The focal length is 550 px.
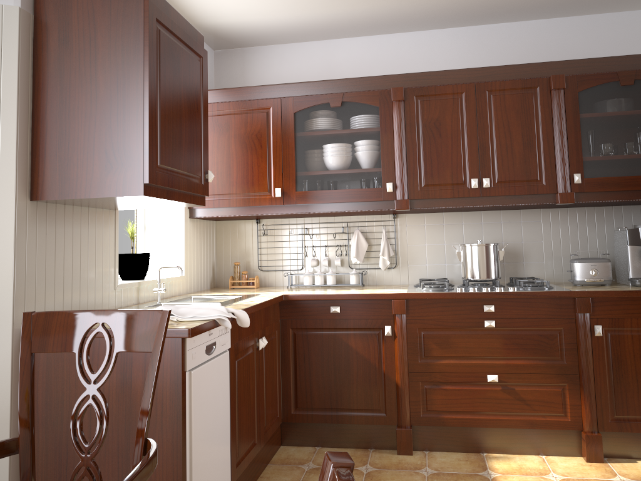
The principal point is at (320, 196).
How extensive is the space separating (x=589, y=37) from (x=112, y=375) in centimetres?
323

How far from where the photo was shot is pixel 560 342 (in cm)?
276

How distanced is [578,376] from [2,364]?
2.51m

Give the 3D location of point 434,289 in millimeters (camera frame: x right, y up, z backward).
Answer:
(609, -498, -2952)

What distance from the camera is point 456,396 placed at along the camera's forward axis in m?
2.82

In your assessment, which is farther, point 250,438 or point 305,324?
point 305,324

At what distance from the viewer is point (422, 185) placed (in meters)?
3.07

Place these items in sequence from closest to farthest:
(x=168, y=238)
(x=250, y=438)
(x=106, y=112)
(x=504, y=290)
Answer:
1. (x=106, y=112)
2. (x=250, y=438)
3. (x=504, y=290)
4. (x=168, y=238)

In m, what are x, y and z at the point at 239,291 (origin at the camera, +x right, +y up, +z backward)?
(-0.48, -0.57, -3.28)

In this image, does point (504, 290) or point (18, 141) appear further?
point (504, 290)

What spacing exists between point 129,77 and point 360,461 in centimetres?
209

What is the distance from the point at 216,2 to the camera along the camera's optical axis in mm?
3098

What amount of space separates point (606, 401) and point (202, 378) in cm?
199

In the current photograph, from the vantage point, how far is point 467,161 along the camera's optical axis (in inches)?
119

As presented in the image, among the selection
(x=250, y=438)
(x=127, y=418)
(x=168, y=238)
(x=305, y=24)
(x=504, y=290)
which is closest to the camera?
(x=127, y=418)

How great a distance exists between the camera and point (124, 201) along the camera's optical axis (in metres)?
2.11

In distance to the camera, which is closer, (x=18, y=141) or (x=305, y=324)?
(x=18, y=141)

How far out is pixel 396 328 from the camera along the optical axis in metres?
2.88

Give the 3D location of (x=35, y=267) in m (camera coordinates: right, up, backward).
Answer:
(-1.02, -0.25, -1.99)

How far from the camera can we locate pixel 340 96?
10.4 ft

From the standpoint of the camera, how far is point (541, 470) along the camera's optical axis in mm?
2576

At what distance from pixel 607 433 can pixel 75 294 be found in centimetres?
255

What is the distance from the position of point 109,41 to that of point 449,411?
7.65 ft
